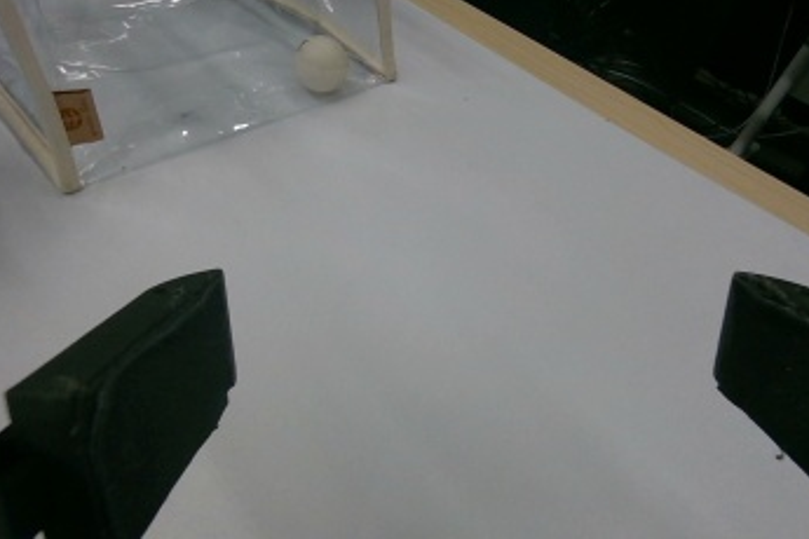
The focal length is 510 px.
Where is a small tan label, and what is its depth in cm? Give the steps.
Pixel: (78, 116)
Edge pixels: (71, 90), (86, 142)
Apparent span = √((86 − 71)² + (142 − 90)²) = 54 px
Actual span ≈ 2.8 cm
Distance = focal length × actual span / apparent span = 510 × 2.8 / 54 = 26.4 cm
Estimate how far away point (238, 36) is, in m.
0.434
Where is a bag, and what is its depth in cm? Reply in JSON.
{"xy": [172, 83], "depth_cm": 37.6}
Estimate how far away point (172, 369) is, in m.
0.068
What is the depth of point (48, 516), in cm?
5.5
